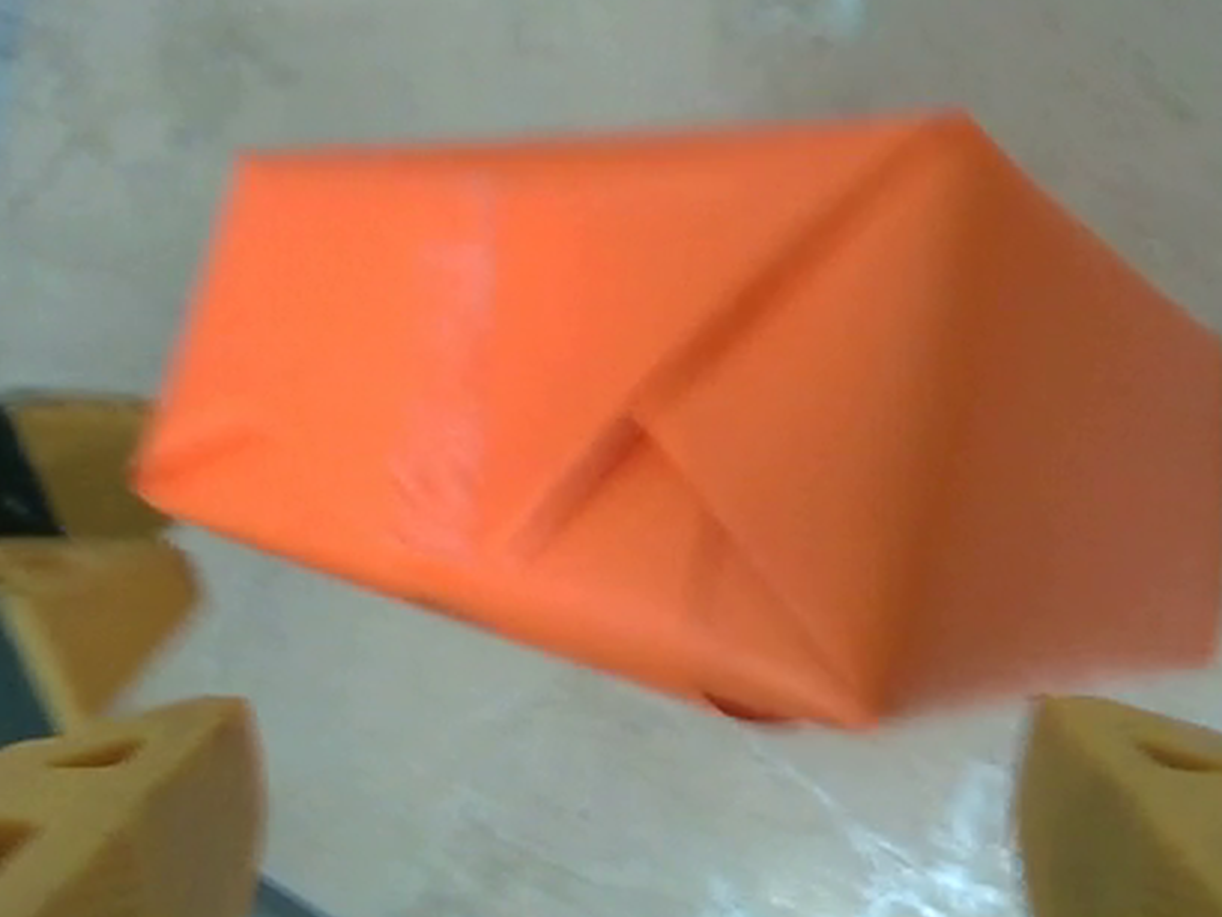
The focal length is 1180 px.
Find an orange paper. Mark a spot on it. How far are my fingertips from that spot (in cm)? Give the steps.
Where the fingertips would meet: at (641, 751), depth ≈ 9.4 cm
Orange paper: at (790, 422), depth ≈ 13.6 cm
Forward = object depth - fingertip depth = 13.6 - 9.4 = 4.2 cm
Right of the fingertips ≈ 1.7 cm
Down from the fingertips ≈ -2.3 cm
Total distance = √(forward² + right² + down²) = √(4.2² + 1.7² + (-2.3)²) = 5.1 cm
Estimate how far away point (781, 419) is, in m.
0.136
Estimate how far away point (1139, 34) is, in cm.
27.2
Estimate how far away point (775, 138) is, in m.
0.149
